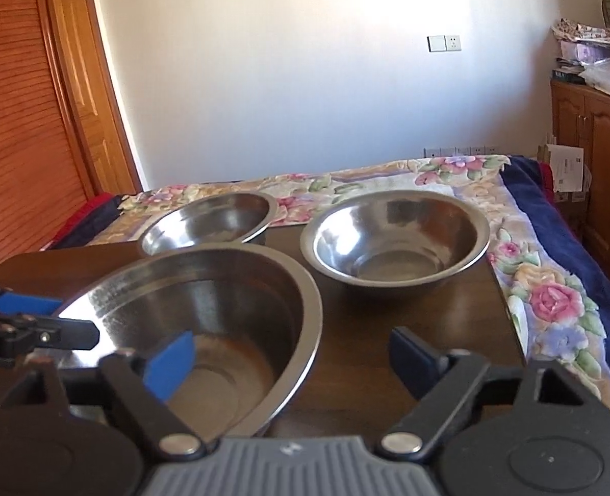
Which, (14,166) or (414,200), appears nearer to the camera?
(414,200)

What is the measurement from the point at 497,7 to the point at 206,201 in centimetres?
188.8

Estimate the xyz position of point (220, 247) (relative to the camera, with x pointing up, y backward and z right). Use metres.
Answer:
(0.000, -0.216, -0.049)

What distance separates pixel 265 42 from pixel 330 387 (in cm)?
196.3

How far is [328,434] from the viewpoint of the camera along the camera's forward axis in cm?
16.9

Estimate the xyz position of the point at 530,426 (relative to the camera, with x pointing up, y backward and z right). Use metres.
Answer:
(-0.032, -0.054, 0.041)

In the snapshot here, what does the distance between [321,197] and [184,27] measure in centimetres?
144.0

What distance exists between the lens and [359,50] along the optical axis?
1.710 metres

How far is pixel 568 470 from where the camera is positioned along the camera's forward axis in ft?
0.136

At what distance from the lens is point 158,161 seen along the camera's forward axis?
7.316 ft

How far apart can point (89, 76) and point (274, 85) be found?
3.607ft

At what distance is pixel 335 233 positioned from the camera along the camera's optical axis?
288 mm

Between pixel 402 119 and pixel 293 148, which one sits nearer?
pixel 402 119

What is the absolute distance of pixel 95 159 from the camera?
189.3cm

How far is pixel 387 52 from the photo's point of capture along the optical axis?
1.685 metres

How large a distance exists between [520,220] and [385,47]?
4.186 ft

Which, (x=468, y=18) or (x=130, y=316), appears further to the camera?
(x=468, y=18)

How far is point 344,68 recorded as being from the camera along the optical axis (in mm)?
1771

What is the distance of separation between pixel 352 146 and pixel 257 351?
1871mm

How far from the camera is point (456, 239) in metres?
0.258

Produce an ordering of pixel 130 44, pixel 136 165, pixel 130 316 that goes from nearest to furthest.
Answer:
1. pixel 130 316
2. pixel 130 44
3. pixel 136 165

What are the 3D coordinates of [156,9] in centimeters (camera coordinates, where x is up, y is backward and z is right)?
(138.0, -175.1, -84.5)

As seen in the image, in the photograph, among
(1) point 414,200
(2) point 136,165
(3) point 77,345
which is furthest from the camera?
(2) point 136,165
